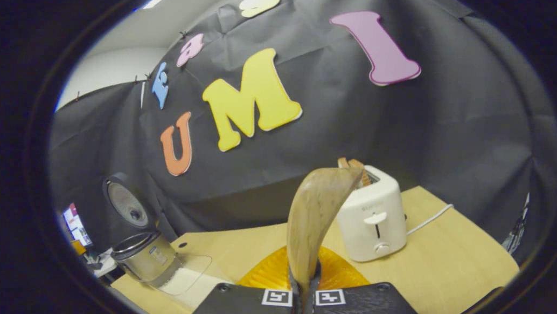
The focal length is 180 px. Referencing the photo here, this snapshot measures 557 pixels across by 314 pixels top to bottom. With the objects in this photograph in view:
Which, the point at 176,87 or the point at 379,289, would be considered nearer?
the point at 379,289

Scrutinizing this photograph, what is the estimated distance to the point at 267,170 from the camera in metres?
0.619

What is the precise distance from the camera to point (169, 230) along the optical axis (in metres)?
1.010

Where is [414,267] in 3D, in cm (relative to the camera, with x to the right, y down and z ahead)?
(22.5, 20.5, 17.2)

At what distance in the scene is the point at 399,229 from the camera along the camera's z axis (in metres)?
0.236

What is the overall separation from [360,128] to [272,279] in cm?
49.6

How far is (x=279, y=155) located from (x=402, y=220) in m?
0.433

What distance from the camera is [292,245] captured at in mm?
80

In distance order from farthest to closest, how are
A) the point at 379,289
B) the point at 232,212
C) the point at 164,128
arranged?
1. the point at 164,128
2. the point at 232,212
3. the point at 379,289

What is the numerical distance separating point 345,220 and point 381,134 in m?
0.341

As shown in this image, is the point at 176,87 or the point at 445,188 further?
the point at 176,87

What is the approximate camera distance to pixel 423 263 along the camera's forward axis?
0.553ft

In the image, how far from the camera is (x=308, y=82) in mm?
502

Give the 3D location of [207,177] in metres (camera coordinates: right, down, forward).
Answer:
(-0.325, 0.097, 0.760)

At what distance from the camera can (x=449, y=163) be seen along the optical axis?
14.21 inches

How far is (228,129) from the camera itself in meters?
0.665

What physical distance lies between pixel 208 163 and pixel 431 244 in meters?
0.824

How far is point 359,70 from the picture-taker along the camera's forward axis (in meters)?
0.427

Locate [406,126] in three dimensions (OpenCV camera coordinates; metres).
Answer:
(0.370, -0.117, 0.417)

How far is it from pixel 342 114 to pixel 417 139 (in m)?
0.248

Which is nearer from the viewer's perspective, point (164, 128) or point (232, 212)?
point (232, 212)

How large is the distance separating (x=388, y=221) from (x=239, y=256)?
17.46 inches

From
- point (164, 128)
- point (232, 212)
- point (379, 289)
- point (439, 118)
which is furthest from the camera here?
point (164, 128)
